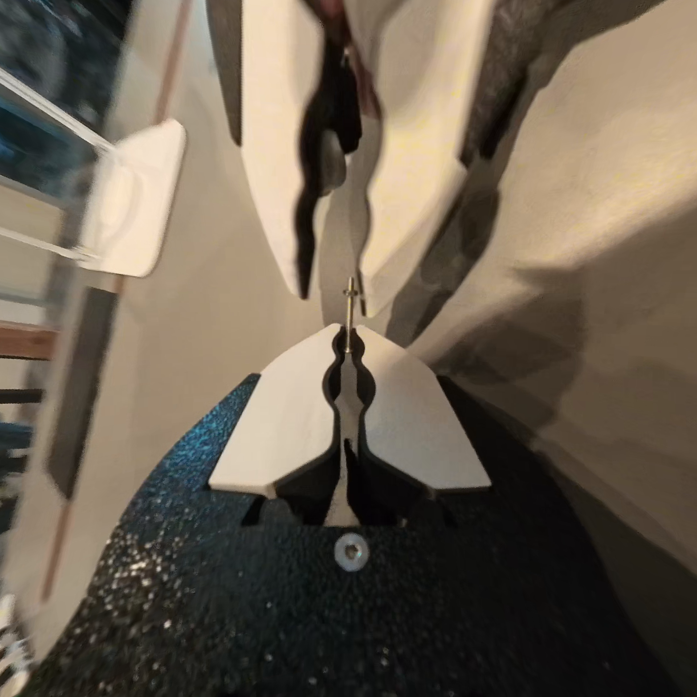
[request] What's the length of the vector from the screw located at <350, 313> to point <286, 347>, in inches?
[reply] ~3.0 inches
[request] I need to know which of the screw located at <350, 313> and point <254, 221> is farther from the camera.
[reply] It's point <254, 221>.
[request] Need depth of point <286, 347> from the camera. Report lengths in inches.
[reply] 7.8 inches or so.
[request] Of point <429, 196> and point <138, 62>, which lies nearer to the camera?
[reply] Point <429, 196> is closest.
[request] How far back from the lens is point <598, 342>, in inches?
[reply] Point <598, 342> sits about 4.5 inches away.
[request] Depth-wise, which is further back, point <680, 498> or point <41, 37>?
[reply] Point <41, 37>, it's more distant.
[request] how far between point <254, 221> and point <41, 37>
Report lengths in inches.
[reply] Approximately 123.7 inches.
